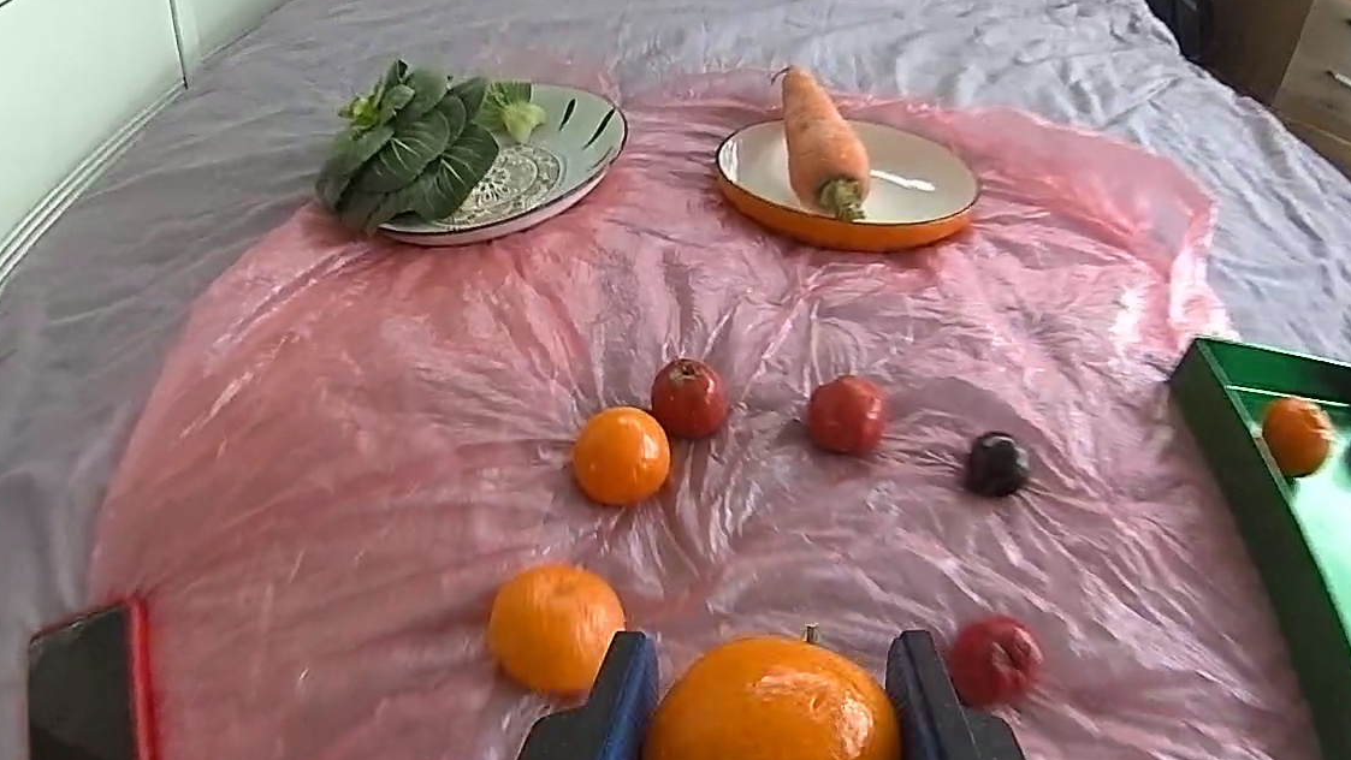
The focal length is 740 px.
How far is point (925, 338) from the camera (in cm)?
35.0
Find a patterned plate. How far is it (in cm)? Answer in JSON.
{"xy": [537, 179], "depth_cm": 44.5}
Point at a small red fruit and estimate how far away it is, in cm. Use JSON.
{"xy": [691, 402], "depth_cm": 29.7}
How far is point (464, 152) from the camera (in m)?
0.374
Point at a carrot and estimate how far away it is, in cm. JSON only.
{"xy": [824, 152], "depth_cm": 40.5}
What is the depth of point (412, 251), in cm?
36.5
